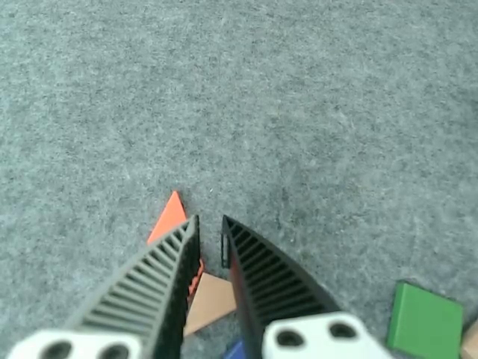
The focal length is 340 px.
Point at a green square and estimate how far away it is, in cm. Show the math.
Pixel: (426, 324)
Endpoints: (392, 316), (461, 328)
Size in pixels = √((461 − 392)² + (328 − 316)²) = 70 px
Physical size ≈ 3.8 cm
Depth = focal length × physical size / size in pixels = 340 × 3.8 / 70 = 18.5 cm
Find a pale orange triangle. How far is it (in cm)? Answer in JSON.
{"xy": [213, 302], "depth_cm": 17.5}
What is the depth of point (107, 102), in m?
0.226
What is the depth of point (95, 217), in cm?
19.6
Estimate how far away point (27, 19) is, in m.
0.247
